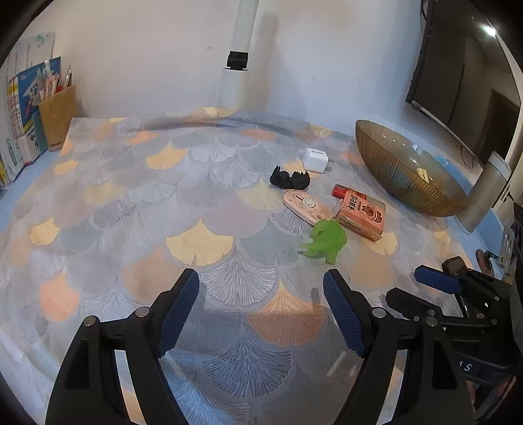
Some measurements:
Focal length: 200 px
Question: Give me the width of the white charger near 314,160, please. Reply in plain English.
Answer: I'd put it at 1.3 in.

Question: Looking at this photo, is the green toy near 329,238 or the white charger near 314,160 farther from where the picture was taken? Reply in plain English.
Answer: The white charger, I'd say.

